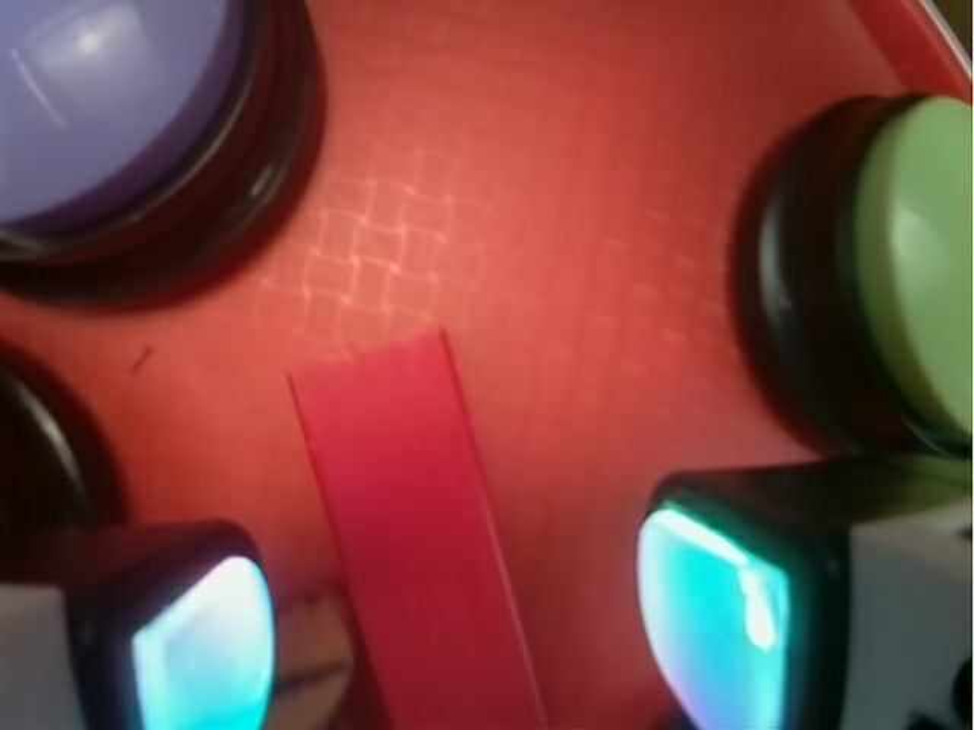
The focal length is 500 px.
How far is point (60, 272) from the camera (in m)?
0.083
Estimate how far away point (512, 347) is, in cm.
10.4
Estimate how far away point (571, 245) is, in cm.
10.6
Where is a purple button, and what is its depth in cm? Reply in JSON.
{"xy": [120, 93], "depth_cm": 6.7}
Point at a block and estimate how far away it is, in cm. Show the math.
Position in the image: (419, 533)
Edge pixels: (344, 566), (494, 527)
Apparent span = √((494 − 344)² + (566 − 527)²) = 155 px
True span ≈ 2.7 cm
Distance from the camera = focal length × true span / apparent span = 500 × 2.7 / 155 = 8.7 cm
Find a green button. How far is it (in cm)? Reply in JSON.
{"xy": [904, 276], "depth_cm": 7.8}
